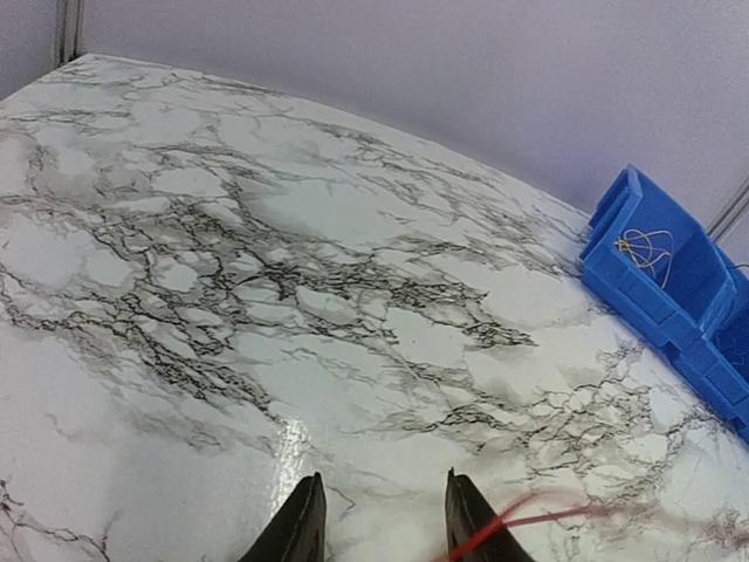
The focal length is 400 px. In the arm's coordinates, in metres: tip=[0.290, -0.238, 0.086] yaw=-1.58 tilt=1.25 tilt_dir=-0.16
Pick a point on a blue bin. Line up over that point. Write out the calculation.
Blue bin: pixel (674, 315)
Going straight down, the gripper lands at: (314, 536)
Gap right in the image ~ 0.329 m
Gap up in the image ~ 0.182 m
Image right, in the arm's axes = (cos(yaw), sin(yaw)) = (cos(-1.58), sin(-1.58)) = (-0.009, -1.000)
Image up, in the arm's axes = (-sin(yaw), cos(yaw)) = (1.000, -0.009)
Move = gap right * image right + gap up * image up = 0.329 * (-0.009, -1.000) + 0.182 * (1.000, -0.009) = (0.179, -0.331) m
Target = tip + move = (0.290, -0.238) + (0.179, -0.331) = (0.469, -0.569) m
Distance to move = sqrt(0.179**2 + (-0.331)**2) = 0.376 m
Lined up before moving (within 0.02 m)? 0.376 >= 0.02, so no
